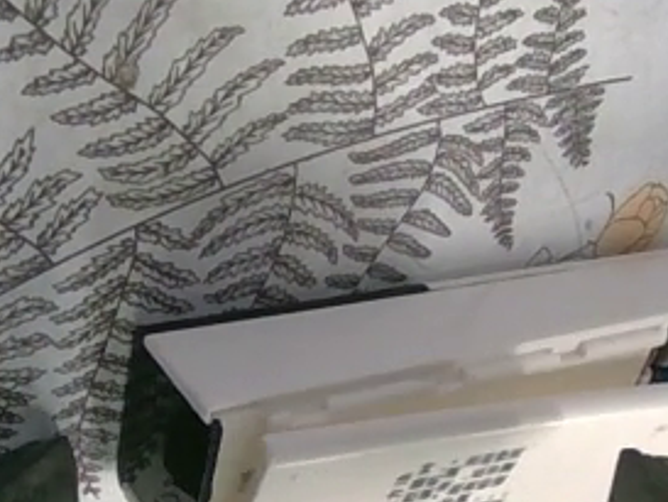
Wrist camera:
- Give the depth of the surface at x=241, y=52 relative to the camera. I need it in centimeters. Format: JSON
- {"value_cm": 13.4}
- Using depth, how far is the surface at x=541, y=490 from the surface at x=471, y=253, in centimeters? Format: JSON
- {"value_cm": 4.2}
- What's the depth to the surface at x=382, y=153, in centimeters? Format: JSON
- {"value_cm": 15.6}
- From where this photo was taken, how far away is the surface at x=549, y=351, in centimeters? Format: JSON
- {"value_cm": 16.6}
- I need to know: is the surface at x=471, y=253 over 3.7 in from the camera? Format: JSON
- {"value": true}
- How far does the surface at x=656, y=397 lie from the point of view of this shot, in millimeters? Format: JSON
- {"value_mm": 175}
